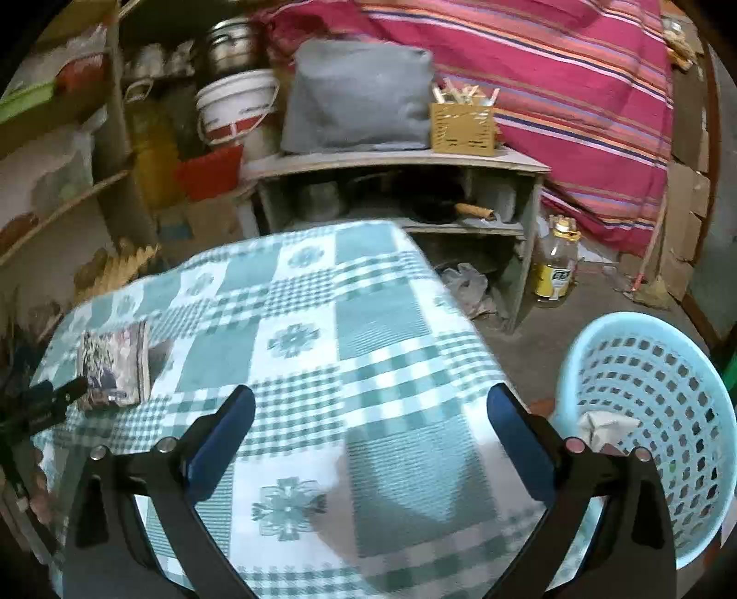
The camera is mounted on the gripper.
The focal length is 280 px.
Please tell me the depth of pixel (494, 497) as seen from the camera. 12.2 cm
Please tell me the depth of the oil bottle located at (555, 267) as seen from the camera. 85.2 cm
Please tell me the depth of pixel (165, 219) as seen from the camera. 64.3 cm
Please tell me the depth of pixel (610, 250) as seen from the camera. 105.9 cm
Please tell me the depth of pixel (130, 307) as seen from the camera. 33.1 cm
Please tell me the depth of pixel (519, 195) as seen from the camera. 64.6 cm
